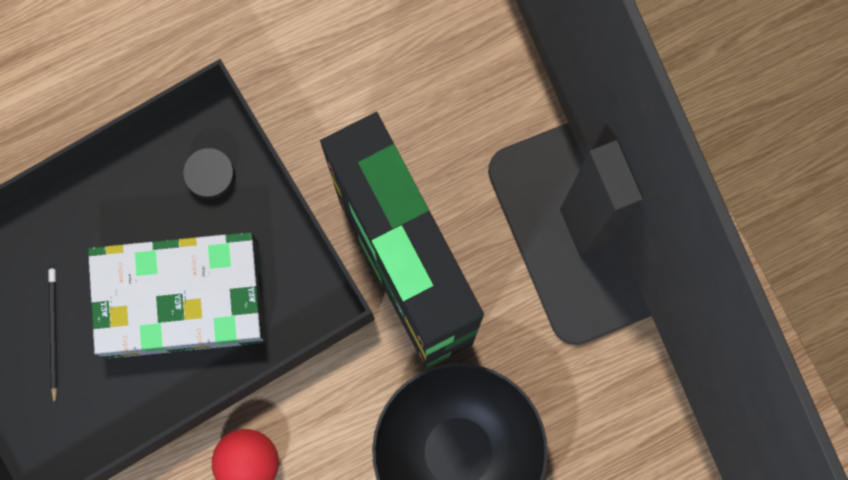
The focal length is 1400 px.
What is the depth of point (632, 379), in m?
1.438
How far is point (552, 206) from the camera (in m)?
1.457
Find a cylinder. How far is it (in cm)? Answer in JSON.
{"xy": [209, 174], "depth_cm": 144.4}
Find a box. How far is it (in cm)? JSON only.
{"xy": [176, 295], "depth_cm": 138.9}
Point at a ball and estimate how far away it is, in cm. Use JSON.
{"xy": [245, 457], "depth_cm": 136.0}
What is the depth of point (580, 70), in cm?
123.2
